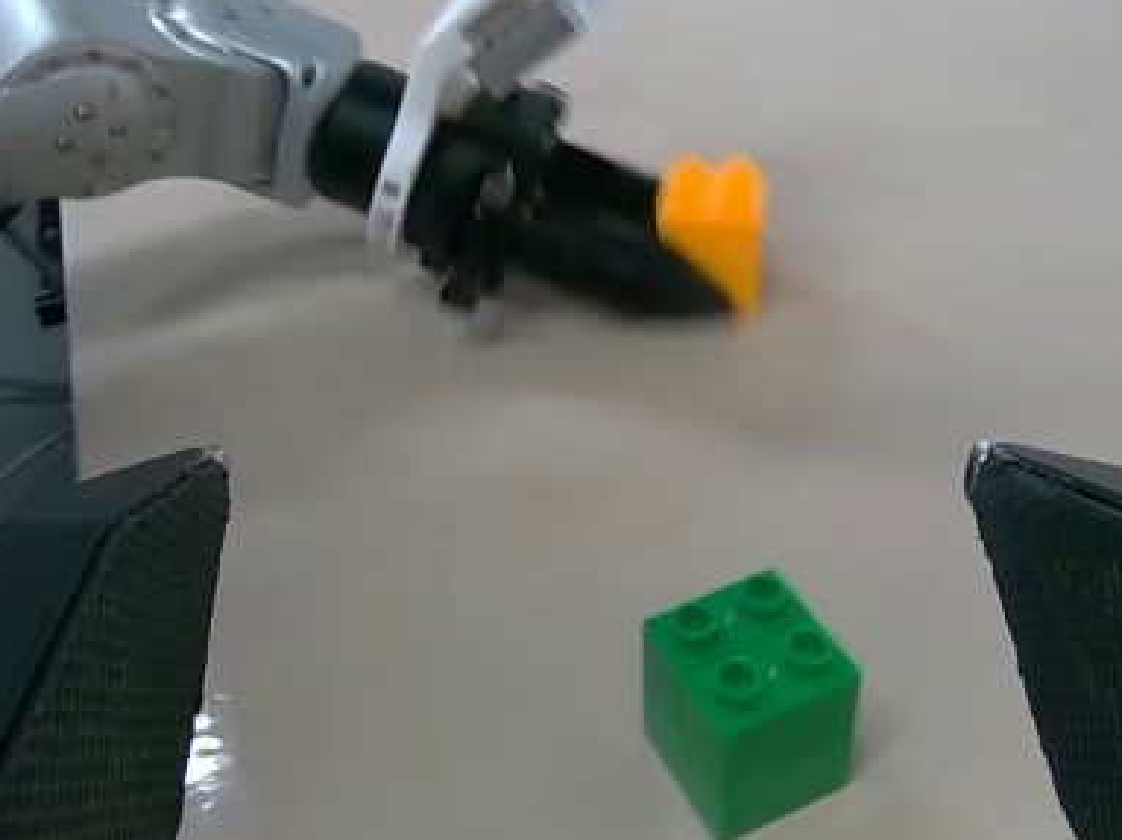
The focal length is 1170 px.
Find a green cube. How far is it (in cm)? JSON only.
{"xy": [754, 695], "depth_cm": 20.4}
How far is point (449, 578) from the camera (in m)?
0.284
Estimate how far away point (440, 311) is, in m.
0.376
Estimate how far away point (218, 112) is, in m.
0.349
